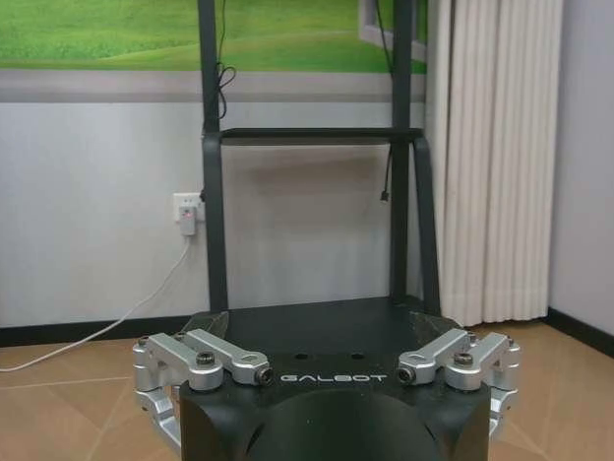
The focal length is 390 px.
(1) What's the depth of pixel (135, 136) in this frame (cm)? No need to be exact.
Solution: 108 cm
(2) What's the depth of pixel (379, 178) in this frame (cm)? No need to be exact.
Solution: 122 cm
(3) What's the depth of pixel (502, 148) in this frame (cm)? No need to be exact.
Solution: 111 cm
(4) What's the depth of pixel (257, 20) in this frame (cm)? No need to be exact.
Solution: 109 cm
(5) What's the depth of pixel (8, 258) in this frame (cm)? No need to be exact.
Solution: 108 cm
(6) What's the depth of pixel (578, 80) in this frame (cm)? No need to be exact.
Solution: 108 cm
